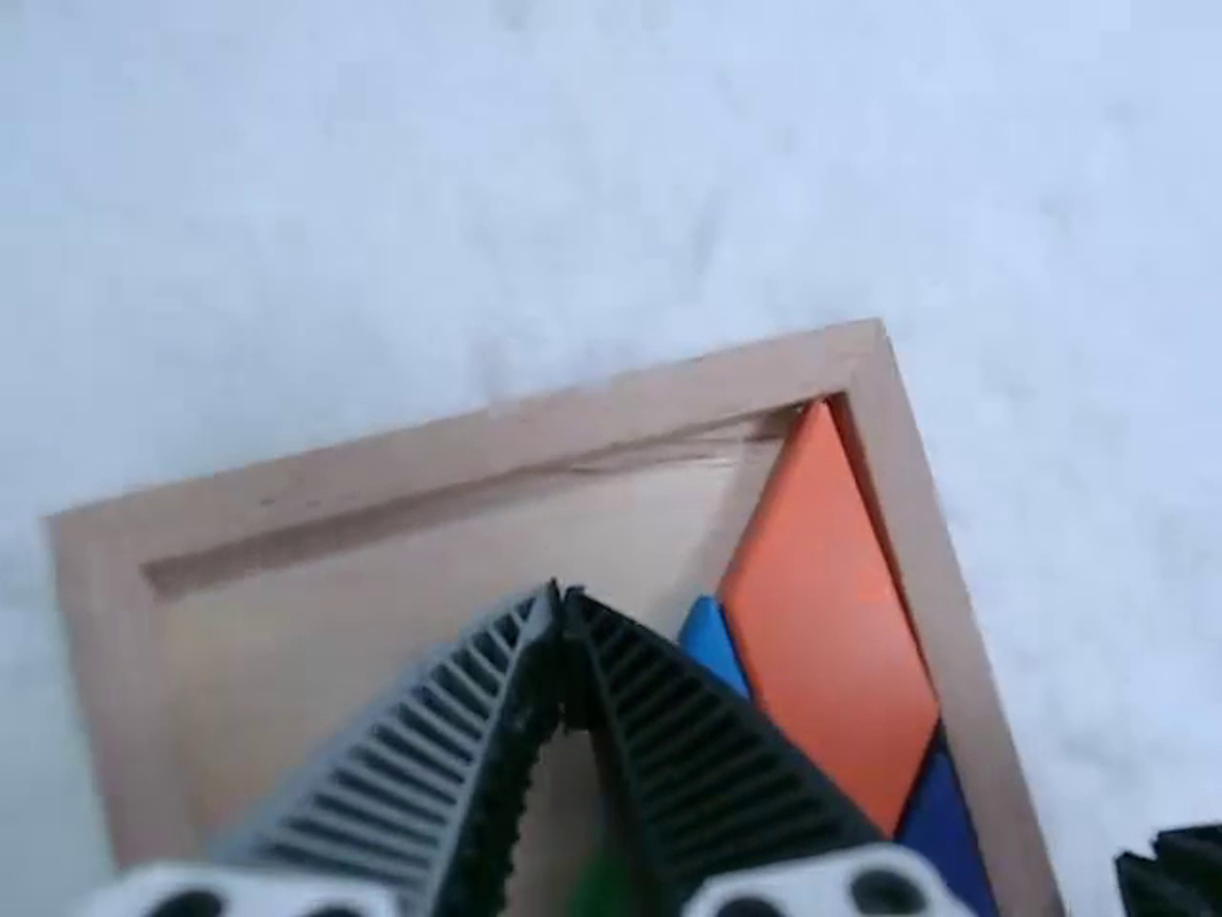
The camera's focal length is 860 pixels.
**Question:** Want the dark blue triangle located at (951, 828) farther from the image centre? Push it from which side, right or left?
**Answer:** left

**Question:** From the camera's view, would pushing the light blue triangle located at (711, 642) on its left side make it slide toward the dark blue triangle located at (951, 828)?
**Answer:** yes

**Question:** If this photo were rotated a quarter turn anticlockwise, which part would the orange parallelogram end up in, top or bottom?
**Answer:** top

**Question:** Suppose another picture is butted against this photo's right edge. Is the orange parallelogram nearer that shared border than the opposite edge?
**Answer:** yes

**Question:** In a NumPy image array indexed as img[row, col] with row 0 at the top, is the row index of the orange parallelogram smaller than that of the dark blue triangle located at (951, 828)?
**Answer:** yes

